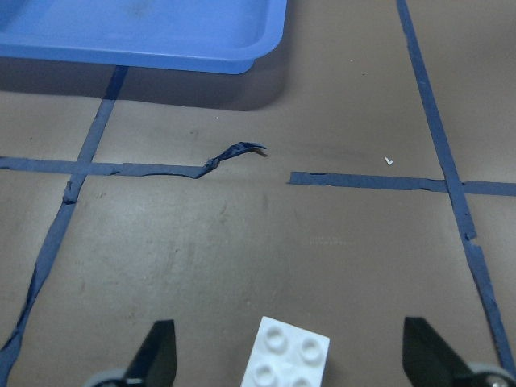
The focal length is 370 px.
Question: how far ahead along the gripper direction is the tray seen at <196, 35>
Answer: approx. 7.1 inches

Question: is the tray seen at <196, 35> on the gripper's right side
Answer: nope

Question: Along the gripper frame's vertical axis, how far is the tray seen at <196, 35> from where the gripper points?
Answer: up by 7.1 inches

